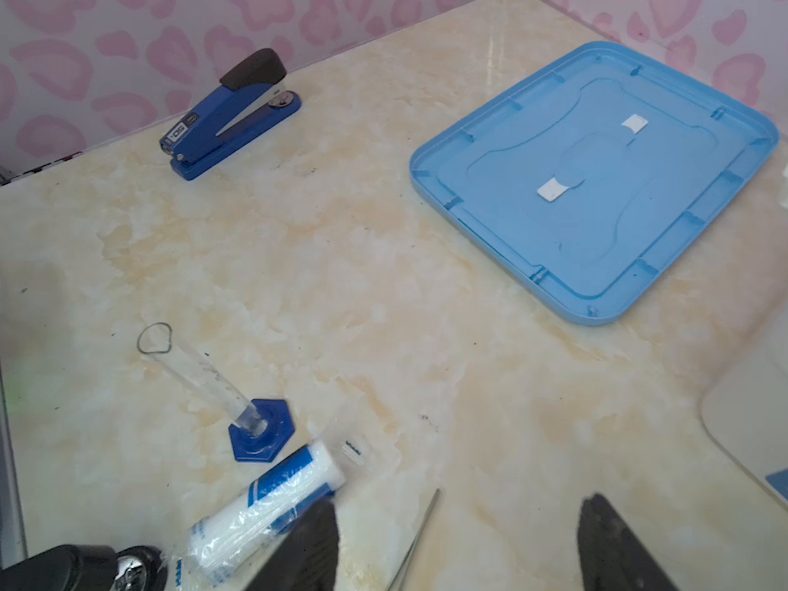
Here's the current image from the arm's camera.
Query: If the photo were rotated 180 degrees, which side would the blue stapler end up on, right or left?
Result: right
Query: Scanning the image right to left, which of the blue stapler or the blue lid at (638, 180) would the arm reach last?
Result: the blue stapler
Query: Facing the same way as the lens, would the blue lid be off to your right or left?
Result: right
